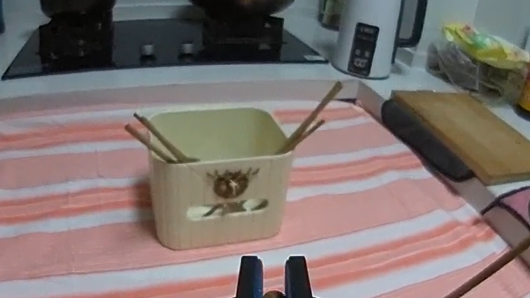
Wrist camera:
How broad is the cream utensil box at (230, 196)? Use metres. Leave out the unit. 0.157
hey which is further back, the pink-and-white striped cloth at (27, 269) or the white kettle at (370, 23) white kettle
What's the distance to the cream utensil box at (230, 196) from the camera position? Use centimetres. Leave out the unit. 45.5
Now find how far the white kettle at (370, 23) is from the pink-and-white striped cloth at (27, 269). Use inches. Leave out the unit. 30.9
